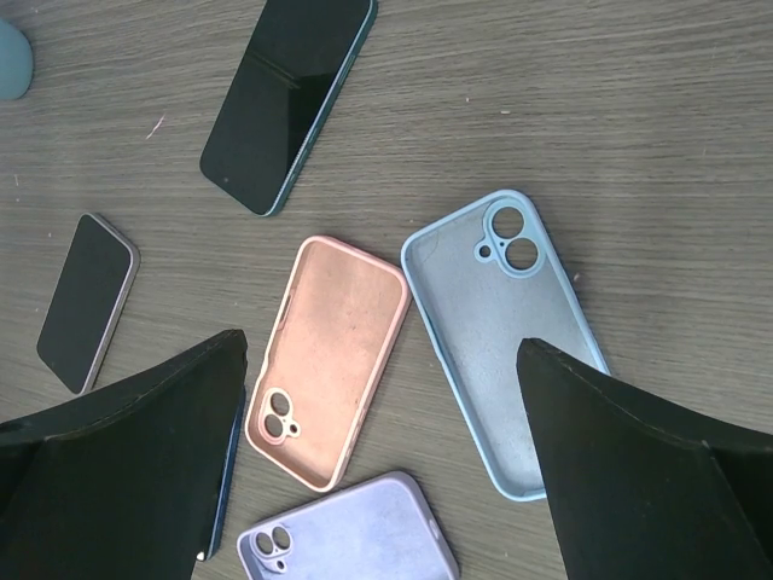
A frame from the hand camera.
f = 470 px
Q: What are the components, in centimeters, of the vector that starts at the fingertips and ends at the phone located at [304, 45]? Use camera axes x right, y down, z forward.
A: (-4.7, -16.3, 12.9)
